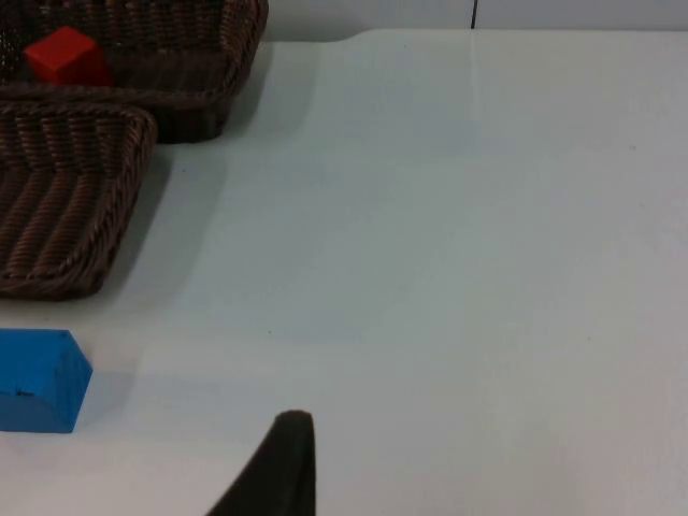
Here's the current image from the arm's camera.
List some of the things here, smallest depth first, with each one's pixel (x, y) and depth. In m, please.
blue block: [45, 375], 0.402 m
brown wicker basket: [71, 174], 0.575 m
red block: [68, 56], 0.594 m
brown wicker basket: [184, 62], 0.677 m

